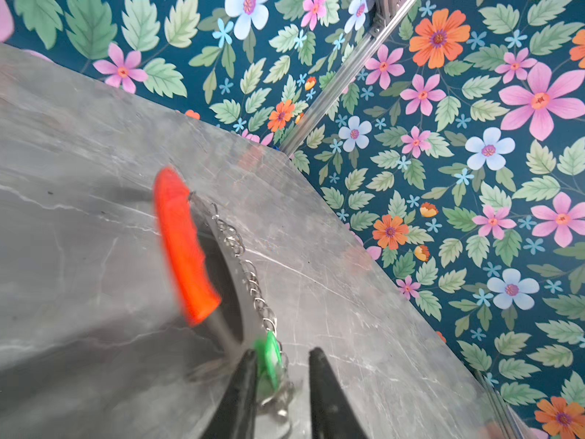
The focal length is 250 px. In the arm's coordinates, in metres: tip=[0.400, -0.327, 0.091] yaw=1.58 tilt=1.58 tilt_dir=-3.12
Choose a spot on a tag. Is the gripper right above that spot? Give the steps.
Tag: at (267, 357)
Spot straight below the gripper: below the picture
Offset right in the picture: about -0.013 m
Offset up in the picture: about -0.009 m, ignoring height (the point only appears above the landing spot because of the viewpoint)
Picture right, in the arm's axes = (cos(yaw), sin(yaw)) = (cos(1.58), sin(1.58)) = (-0.009, 1.000)
Picture up, in the arm's axes = (-sin(yaw), cos(yaw)) = (-1.000, -0.009)
Move = offset right * picture right + offset up * picture up = -0.013 * (-0.009, 1.000) + (-0.009) * (-1.000, -0.009) = (0.009, -0.013) m
Target = tip + move = (0.400, -0.327) + (0.009, -0.013) = (0.409, -0.340) m
Length of the move = sqrt(0.009^2 + (-0.013)^2) = 0.016 m
Lined up (within 0.02 m)? 0.016 < 0.02, so yes
